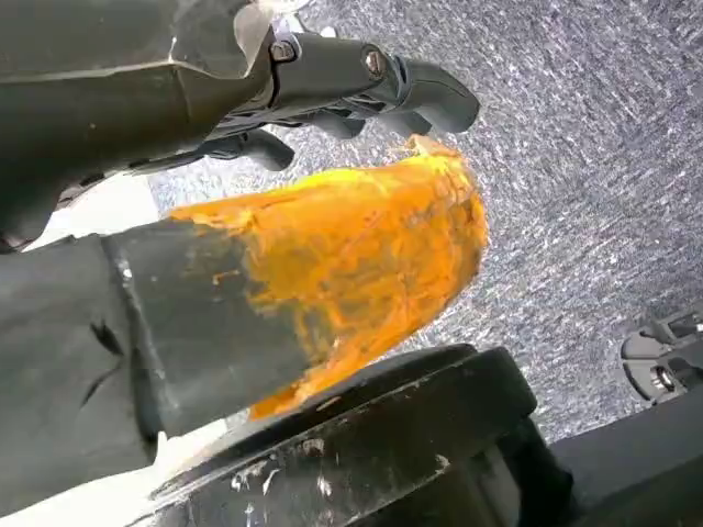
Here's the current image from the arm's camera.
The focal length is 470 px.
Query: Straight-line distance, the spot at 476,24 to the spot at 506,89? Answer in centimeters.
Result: 8.6 centimetres.
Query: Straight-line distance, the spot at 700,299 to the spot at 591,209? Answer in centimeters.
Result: 11.8 centimetres.
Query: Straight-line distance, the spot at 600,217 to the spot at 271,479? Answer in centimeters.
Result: 45.1 centimetres.
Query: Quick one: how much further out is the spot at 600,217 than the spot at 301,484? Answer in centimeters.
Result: 37.0 centimetres.
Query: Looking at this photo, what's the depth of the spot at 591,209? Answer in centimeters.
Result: 44.8 centimetres.
